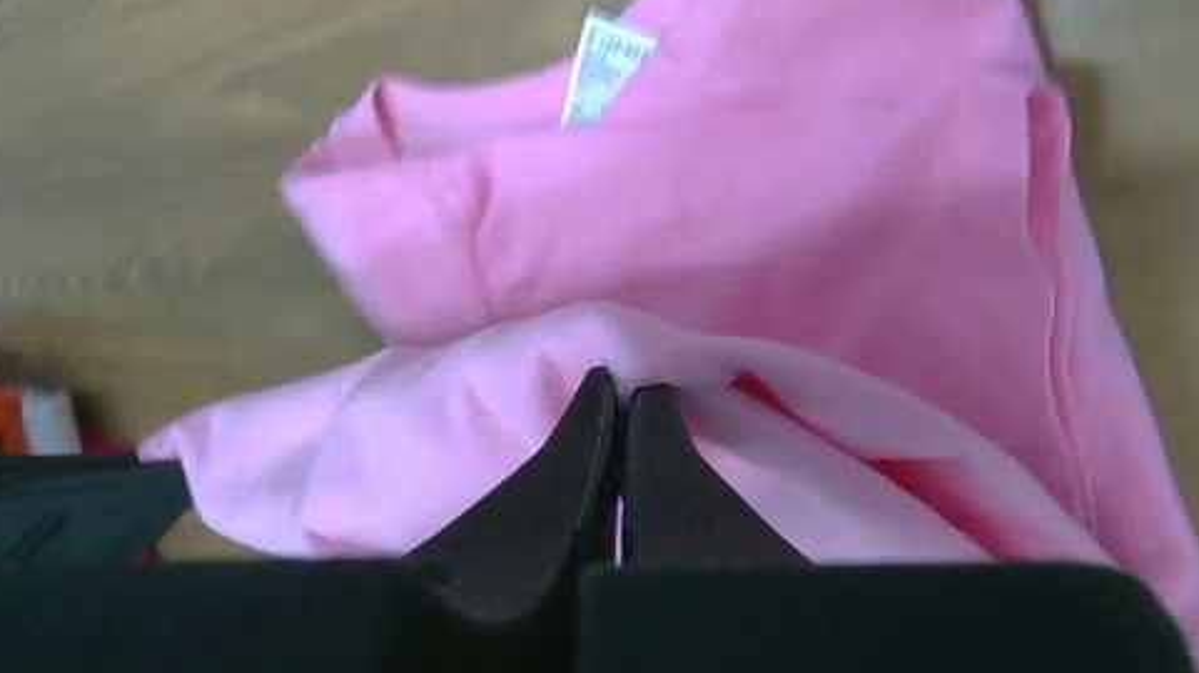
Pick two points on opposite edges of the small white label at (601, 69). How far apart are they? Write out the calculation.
Physical size ≈ 3.4 cm
Edge pixels: (573, 126), (623, 25)
Size in the image = √((623 - 573)² + (126 - 25)²) = 113 px
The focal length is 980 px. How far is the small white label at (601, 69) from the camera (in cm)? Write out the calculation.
Distance from the camera = focal length · physical size / size in the image = 980 · 3.4 / 113 = 29.5 cm
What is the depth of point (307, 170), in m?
0.343
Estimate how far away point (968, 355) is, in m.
0.237
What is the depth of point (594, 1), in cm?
28.2
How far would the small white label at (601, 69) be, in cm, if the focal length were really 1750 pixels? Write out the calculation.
Distance from the camera = focal length · physical size / size in the image = 1750 · 3.4 / 113 = 52.7 cm
